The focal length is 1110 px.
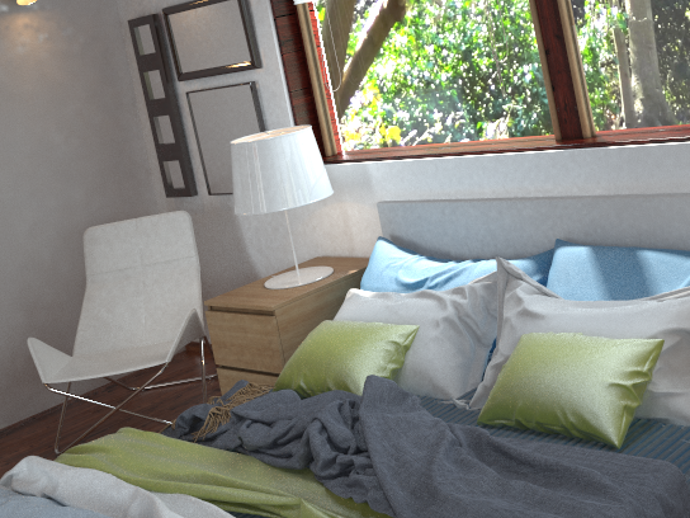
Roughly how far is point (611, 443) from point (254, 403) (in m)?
1.07

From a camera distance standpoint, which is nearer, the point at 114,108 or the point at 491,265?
the point at 491,265

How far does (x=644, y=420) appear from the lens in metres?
3.01

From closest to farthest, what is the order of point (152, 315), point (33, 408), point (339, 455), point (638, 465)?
point (638, 465), point (339, 455), point (152, 315), point (33, 408)

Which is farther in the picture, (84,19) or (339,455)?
(84,19)

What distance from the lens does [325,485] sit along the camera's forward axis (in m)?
2.82

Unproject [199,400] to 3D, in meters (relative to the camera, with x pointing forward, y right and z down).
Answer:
(5.02, -0.62, 0.59)

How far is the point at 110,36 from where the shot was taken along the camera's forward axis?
5.50 metres

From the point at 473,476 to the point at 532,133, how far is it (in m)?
1.77

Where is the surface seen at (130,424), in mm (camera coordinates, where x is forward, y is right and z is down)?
(4909, -896, 672)

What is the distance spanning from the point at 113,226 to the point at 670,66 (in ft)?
8.70

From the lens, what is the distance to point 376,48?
448 centimetres

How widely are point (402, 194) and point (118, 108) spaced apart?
1.85m

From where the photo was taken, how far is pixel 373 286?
13.7 feet

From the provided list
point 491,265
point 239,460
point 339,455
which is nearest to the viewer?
point 339,455

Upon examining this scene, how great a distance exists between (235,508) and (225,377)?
158 centimetres

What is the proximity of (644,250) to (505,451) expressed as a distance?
109 cm

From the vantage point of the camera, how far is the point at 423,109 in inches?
173

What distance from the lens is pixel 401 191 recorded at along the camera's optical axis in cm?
441

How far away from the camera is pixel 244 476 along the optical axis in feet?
10.1

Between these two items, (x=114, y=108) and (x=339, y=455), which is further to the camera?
(x=114, y=108)

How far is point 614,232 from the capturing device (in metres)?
3.68

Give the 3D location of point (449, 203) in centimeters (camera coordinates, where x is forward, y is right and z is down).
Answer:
(418, 39, -21)
